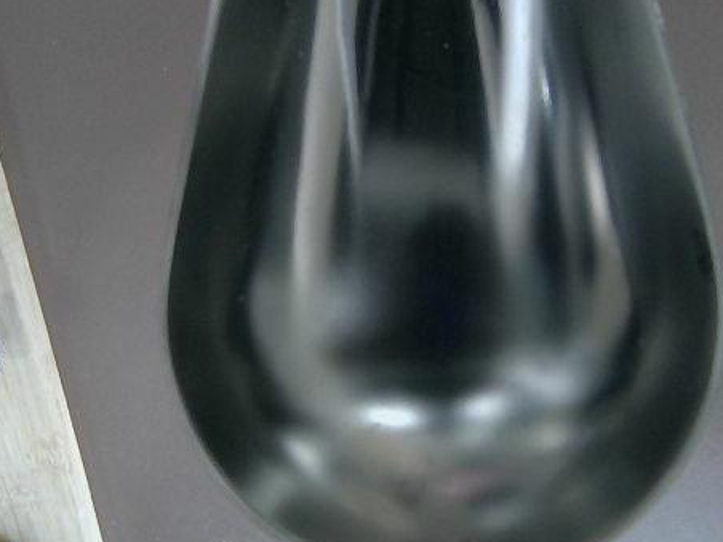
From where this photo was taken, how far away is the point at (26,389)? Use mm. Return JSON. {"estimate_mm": 351}
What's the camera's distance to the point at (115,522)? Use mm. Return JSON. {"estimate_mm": 394}
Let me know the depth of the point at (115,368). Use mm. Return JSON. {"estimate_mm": 365}
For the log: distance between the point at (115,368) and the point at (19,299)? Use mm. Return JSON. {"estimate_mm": 56}
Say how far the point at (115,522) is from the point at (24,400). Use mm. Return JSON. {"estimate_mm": 89}
